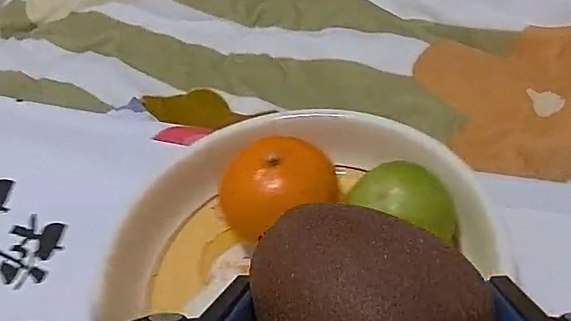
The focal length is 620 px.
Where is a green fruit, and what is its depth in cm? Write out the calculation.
Position in the image: (409, 192)
Endpoints: (363, 175), (457, 214)
Size in the image = √((457 - 363)² + (214 - 175)²) = 102 px
Physical size ≈ 4.8 cm
Distance = focal length × physical size / size in the image = 620 × 4.8 / 102 = 29.2 cm
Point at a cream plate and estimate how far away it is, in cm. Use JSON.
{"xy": [127, 230], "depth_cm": 30.2}
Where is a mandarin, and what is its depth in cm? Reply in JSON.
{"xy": [276, 184], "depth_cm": 29.1}
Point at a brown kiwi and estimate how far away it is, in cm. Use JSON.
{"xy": [372, 317], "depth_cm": 11.5}
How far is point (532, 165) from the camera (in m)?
0.57
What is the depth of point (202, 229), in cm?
33.0
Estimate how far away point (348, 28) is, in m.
0.73
